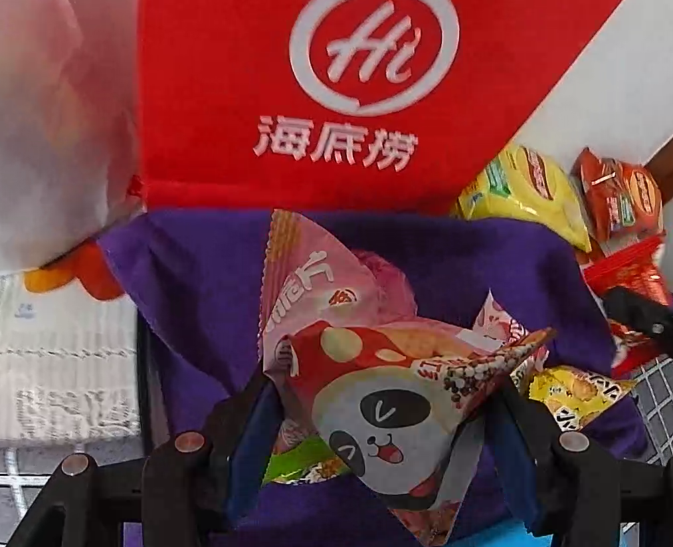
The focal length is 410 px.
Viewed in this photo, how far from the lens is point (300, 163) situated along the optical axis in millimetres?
234

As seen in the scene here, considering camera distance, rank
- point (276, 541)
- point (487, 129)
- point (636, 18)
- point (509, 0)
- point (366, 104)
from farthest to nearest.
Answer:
1. point (636, 18)
2. point (487, 129)
3. point (366, 104)
4. point (276, 541)
5. point (509, 0)

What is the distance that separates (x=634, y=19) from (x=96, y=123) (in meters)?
0.47

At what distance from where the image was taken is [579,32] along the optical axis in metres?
0.16

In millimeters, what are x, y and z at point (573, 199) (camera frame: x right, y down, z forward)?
(256, -79, 384)

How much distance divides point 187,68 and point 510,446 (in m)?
0.19

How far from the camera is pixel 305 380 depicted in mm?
98

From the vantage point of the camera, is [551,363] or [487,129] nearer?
[487,129]

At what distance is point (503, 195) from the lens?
1.075 ft

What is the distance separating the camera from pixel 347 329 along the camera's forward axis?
0.320 ft

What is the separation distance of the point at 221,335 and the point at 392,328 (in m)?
0.16

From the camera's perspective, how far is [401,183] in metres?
0.26

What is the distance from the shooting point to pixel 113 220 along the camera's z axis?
0.24 m

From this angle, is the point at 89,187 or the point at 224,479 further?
the point at 89,187

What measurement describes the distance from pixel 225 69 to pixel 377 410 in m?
0.16

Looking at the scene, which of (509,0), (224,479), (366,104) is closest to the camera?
(224,479)

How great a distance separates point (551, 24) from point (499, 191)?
179 millimetres

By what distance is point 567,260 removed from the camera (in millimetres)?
317

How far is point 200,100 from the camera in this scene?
0.18 metres

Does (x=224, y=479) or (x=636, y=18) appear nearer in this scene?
(x=224, y=479)

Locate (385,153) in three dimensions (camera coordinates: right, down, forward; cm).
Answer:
(2.9, -7.2, 23.7)

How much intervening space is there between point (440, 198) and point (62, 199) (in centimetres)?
24.9

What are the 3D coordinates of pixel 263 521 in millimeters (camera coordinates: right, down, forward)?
(-41, 127, 180)
